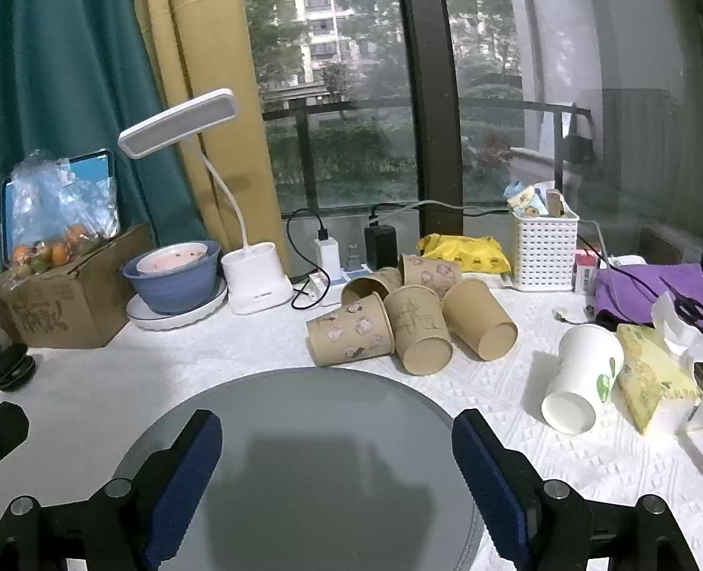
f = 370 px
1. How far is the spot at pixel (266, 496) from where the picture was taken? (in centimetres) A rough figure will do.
25
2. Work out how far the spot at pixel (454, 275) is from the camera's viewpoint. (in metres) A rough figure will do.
0.51
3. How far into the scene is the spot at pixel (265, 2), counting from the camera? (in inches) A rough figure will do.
21
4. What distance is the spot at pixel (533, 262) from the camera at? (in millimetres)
508
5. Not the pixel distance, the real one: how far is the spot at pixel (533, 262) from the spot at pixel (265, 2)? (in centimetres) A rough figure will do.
66
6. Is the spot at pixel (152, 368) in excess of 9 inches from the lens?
yes
